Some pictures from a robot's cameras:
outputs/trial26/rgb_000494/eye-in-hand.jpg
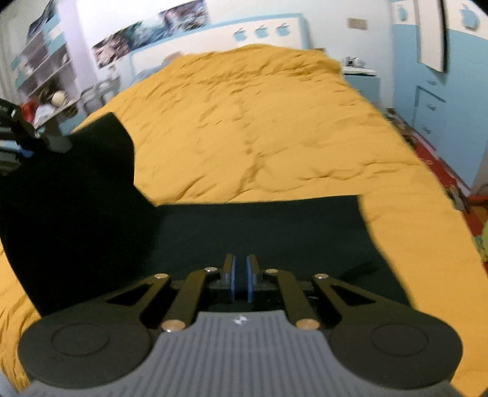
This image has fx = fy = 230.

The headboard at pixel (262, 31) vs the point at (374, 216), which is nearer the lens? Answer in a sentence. I'd say the point at (374, 216).
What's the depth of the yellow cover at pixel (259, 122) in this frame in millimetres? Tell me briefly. Roughly 584 millimeters.
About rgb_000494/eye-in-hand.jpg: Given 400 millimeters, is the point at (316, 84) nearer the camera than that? no
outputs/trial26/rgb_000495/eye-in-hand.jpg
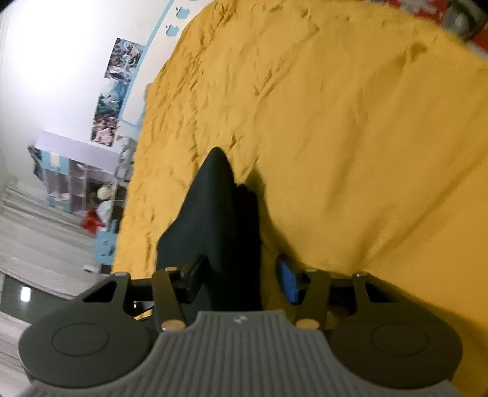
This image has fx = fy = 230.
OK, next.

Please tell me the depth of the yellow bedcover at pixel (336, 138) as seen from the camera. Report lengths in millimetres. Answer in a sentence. It's about 130 millimeters away.
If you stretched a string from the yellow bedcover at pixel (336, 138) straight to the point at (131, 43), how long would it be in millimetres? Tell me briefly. approx 2239 millimeters
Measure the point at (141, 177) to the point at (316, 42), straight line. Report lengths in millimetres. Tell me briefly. Around 1405 millimeters, point to point.
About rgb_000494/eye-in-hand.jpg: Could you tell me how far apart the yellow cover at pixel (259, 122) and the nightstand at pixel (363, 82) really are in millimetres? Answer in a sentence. It comes to 1332 millimeters.
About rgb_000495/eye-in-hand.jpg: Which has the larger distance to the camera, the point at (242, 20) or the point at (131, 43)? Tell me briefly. The point at (131, 43).
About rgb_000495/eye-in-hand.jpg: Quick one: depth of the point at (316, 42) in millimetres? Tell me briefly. Depth: 179 millimeters.
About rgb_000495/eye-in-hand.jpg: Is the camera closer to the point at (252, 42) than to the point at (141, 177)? yes
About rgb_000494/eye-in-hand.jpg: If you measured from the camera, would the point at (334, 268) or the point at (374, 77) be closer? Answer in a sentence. That's the point at (334, 268).
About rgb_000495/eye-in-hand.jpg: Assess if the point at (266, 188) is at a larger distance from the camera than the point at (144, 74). no
